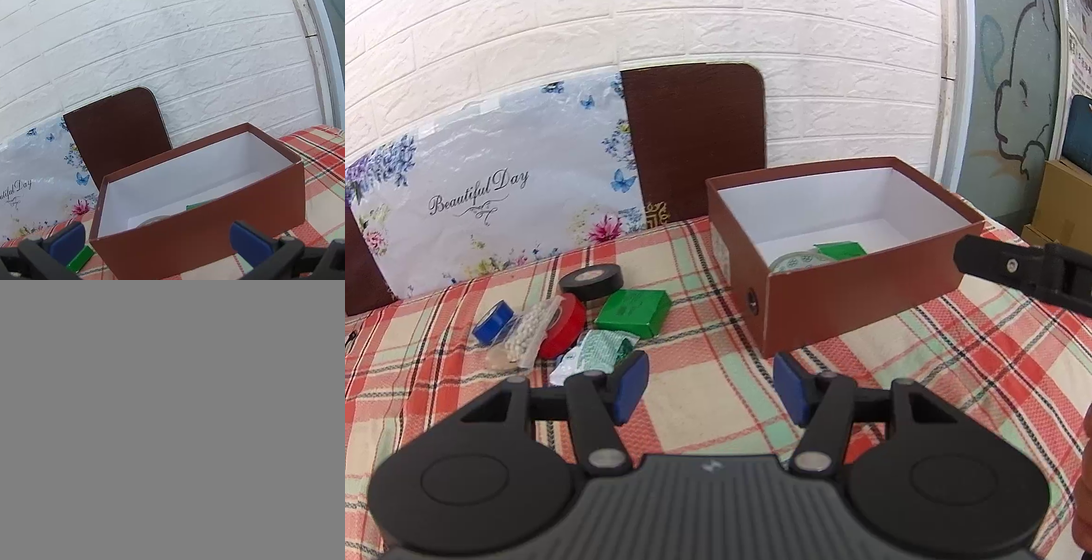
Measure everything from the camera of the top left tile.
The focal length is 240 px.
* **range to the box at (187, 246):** 26cm
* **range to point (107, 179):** 40cm
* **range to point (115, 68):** 51cm
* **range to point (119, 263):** 26cm
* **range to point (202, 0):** 50cm
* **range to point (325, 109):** 60cm
